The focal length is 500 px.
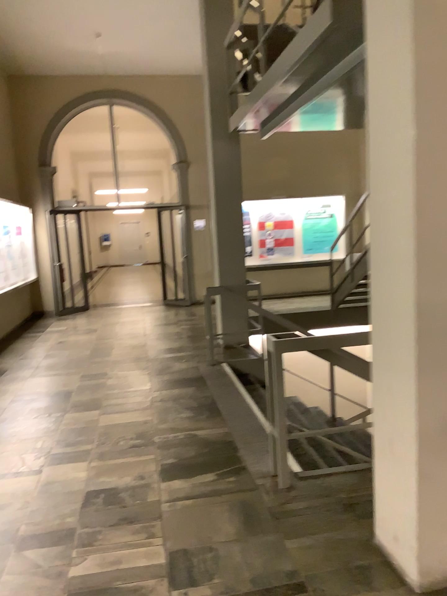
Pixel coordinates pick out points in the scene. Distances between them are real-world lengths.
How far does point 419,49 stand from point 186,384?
3801mm

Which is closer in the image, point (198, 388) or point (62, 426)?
point (62, 426)

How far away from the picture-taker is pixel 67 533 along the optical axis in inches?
102

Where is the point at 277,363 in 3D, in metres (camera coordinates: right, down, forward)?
(0.32, 0.42, 2.91)

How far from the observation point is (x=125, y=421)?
410cm

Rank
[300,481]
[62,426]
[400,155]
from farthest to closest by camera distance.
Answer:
[62,426]
[300,481]
[400,155]

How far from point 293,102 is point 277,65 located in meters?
0.51

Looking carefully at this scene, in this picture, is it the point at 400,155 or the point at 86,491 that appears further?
the point at 86,491

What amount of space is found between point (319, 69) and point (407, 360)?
2.30 metres

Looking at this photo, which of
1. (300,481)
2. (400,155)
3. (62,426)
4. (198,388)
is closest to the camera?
(400,155)

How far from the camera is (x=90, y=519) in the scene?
2.71 metres

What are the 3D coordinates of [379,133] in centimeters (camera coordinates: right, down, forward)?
(61, -62, 194)

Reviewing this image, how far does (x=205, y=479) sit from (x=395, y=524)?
1271mm

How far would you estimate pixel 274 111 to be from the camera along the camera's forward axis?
472cm

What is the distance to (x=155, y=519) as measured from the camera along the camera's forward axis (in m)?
2.68

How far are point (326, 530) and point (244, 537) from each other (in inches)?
16.2

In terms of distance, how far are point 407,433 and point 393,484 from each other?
254 mm

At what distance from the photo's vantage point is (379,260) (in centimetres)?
207

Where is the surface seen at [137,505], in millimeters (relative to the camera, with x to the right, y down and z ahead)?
(-486, 1220, 2826)

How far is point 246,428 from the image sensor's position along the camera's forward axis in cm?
382

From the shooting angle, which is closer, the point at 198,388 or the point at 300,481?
the point at 300,481

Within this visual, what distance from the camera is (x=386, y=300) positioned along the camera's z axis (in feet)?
6.82

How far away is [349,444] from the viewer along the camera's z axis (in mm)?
3777
